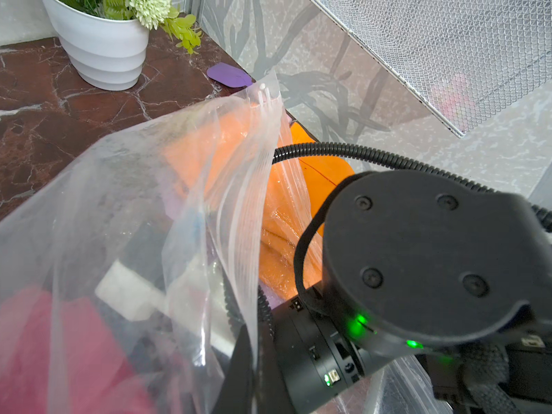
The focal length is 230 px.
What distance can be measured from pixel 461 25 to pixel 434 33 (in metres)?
0.032

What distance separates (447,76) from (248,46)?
0.418 meters

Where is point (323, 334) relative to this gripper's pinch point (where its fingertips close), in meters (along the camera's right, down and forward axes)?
(0.035, 0.016, 0.036)

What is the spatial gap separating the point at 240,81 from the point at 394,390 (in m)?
0.568

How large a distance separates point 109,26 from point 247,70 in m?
0.380

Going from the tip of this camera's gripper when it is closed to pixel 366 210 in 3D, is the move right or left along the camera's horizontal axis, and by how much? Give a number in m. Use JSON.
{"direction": "right", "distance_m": 0.044}

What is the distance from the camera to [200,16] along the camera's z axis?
0.565 metres

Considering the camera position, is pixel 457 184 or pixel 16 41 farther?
pixel 16 41

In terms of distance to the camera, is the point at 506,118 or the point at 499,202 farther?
the point at 506,118

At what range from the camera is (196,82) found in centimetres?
44.3

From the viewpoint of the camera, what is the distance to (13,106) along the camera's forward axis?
0.270 metres

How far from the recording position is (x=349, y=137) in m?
0.569

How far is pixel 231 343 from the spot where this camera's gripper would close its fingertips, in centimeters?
4.6

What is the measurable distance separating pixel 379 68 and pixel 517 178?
31.0cm

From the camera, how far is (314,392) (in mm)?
125

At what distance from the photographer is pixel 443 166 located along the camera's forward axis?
1.664 ft

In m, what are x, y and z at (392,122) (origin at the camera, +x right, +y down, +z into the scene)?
(0.239, -0.165, 0.508)

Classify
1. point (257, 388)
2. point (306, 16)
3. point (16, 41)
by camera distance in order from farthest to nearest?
point (306, 16)
point (16, 41)
point (257, 388)

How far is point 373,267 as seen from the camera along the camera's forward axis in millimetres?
85

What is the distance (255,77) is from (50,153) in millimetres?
476

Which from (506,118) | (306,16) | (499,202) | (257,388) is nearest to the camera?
(257,388)

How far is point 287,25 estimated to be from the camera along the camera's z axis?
495mm

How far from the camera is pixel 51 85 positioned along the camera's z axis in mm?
305

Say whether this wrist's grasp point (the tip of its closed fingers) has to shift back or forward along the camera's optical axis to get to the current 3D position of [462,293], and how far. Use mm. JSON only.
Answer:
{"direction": "back", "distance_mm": 17}

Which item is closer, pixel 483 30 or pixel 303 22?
pixel 483 30

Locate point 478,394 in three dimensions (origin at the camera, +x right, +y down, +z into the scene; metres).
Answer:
(0.087, 0.076, 0.110)

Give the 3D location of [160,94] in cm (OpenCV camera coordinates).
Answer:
(-20.6, -18.6, 39.0)
